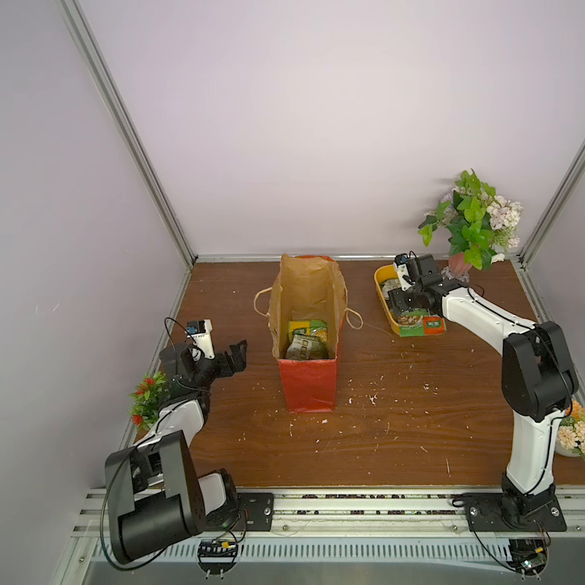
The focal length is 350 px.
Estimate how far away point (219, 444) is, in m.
0.848
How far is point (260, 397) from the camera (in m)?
0.932
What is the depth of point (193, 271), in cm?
126.0
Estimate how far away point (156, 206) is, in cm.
106.7
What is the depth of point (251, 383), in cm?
94.5
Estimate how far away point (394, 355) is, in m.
1.000
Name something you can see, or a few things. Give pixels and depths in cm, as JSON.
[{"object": "green plant in glass vase", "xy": [473, 215], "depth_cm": 88.8}, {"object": "small red flower plant", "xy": [151, 393], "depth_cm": 75.7}]
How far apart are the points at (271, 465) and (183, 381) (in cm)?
29.6
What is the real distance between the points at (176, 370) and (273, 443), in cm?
31.6
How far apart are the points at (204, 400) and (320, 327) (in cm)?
42.6
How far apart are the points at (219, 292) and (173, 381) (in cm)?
50.9
